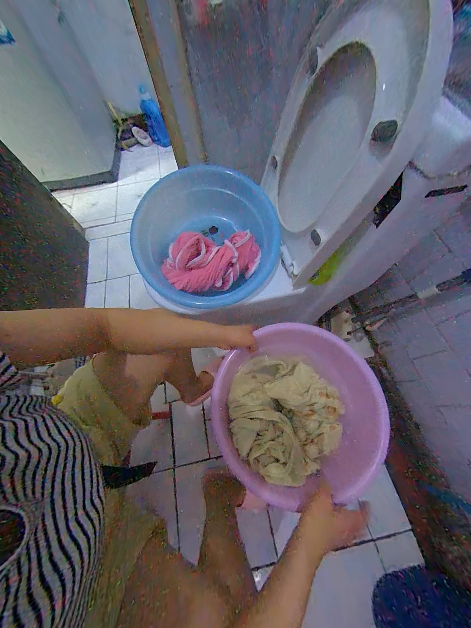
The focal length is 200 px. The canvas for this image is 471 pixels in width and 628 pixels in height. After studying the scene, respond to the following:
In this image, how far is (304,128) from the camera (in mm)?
408

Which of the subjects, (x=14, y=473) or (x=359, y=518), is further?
(x=359, y=518)

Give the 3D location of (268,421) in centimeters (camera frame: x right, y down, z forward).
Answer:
(6.7, 21.5, 40.1)

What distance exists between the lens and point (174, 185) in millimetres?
500

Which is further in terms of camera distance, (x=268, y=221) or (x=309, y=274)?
(x=268, y=221)

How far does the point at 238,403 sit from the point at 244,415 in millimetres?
26

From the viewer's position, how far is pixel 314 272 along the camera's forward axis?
1.544 feet

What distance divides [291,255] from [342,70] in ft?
1.001

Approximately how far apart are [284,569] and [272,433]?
17.0cm

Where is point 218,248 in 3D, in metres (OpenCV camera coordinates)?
(-0.045, -0.175, 0.532)

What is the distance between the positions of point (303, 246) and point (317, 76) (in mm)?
285

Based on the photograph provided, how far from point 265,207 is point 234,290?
0.899ft

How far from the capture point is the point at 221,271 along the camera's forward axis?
0.530 m

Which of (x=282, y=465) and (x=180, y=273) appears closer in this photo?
(x=282, y=465)

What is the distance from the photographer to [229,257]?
1.694 feet

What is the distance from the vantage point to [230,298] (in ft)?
1.721

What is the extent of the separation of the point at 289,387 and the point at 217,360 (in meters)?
0.173

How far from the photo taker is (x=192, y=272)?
521mm

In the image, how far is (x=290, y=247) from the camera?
0.520 m

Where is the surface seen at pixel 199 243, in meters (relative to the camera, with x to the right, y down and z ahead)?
(-0.092, -0.178, 0.508)

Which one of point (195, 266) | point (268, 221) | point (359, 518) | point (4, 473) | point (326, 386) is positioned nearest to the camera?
point (4, 473)

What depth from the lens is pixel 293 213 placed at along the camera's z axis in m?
0.592

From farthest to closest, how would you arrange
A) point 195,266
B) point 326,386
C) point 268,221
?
point 268,221, point 195,266, point 326,386
